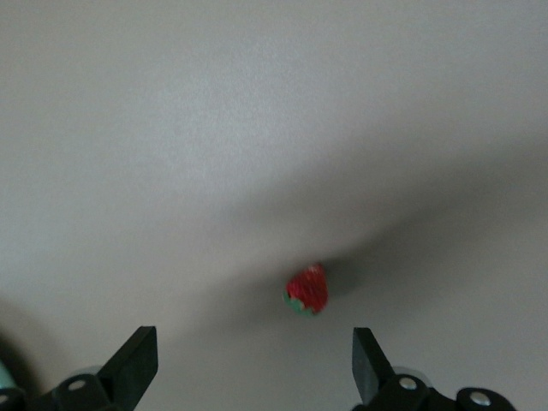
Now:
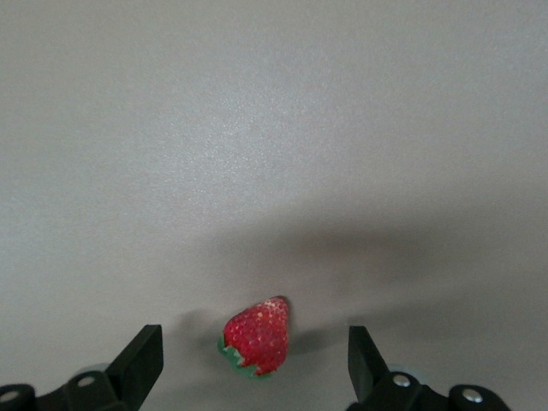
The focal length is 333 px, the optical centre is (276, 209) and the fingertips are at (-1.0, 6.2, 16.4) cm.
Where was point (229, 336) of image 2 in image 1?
[291, 293]
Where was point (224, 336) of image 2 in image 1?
[288, 293]
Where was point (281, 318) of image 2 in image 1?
[322, 278]
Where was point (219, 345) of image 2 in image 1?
[285, 299]
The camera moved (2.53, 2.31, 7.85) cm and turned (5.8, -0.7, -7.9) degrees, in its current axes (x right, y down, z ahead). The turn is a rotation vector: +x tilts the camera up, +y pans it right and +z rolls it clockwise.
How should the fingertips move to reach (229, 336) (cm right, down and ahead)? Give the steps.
Match in image 1: (291, 293)
Lens distortion: small
With the camera's turn undone = (291, 293) rotated by (-5.8, 0.7, 7.9) degrees = (281, 331)
Parallax in x = 281 − 229 = 52 px
Pixels from centre = 281 − 276 = 5 px
Depth = (focal length × move right − pixels from centre × move ahead) / parallax = (333 × 2.53 − 5 × 7.85) / 52 = (842.49 − 39.25) / 52 = 803.24 / 52 = 15.4 cm
Right of the camera = (x − centre x) × depth / focal length = (229 − 276) × 15.4 / 333 = -2.2 cm
Down from the camera = (y − centre y) × depth / focal length = (336 − 209) × 15.4 / 333 = 5.9 cm
From the fingertips = (right, down, depth) − fingertips = (-2.2, 5.9, 15.4) − (-1.0, 6.2, 16.4) = (-1.2, -0.3, -1.0) cm
Between the fingers? yes
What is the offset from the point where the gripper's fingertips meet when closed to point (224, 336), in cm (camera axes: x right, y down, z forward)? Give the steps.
Match in image 1: (288, 293)
Lens distortion: small
With the camera's turn undone = (288, 293) rotated by (-5.8, 0.7, 7.9) degrees = (278, 331)
Parallax in x = 278 − 224 = 54 px
Pixels from centre = 278 − 276 = 2 px
Depth = (focal length × move right − pixels from centre × move ahead) / parallax = (333 × 2.53 − 2 × 7.85) / 54 = (842.49 − 15.7) / 54 = 826.79 / 54 = 15.3 cm
Right of the camera = (x − centre x) × depth / focal length = (224 − 276) × 15.3 / 333 = -2.4 cm
Down from the camera = (y − centre y) × depth / focal length = (336 − 209) × 15.3 / 333 = 5.8 cm
From the fingertips = (right, down, depth) − fingertips = (-2.4, 5.8, 15.3) − (-1.0, 6.2, 16.4) = (-1.4, -0.4, -1.1) cm
Between the fingers? yes
